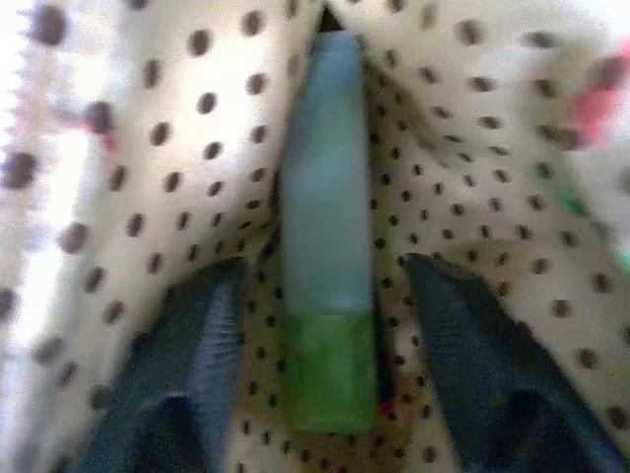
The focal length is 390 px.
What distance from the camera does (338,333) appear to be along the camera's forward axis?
107 mm

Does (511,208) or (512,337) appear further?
(511,208)

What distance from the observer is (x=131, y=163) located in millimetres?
63

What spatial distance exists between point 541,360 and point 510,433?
1.3 centimetres

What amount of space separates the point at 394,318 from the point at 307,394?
3.7cm

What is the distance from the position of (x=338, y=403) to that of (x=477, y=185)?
7.1 cm

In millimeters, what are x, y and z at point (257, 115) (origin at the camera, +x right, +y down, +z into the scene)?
(-11, -25, 82)

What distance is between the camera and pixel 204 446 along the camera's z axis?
0.065 meters

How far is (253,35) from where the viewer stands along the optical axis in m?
0.071

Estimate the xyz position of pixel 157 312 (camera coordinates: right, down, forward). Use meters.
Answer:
(-0.030, 0.015, 0.076)

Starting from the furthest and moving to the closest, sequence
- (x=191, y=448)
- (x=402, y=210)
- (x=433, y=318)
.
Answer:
(x=402, y=210) > (x=433, y=318) > (x=191, y=448)

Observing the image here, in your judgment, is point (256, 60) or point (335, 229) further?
point (335, 229)

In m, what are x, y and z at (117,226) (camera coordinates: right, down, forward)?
(-0.032, -0.002, 0.065)

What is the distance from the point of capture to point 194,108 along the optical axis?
69 mm

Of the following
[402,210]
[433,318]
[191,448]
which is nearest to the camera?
[191,448]

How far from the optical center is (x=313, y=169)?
10.0 centimetres

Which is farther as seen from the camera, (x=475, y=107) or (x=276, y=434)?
(x=276, y=434)

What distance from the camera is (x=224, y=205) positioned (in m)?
0.090

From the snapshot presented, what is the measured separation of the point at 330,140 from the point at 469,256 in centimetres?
5.5

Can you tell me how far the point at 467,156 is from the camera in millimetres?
102

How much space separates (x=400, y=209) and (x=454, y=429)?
67 mm

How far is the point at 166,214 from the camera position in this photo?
74 mm
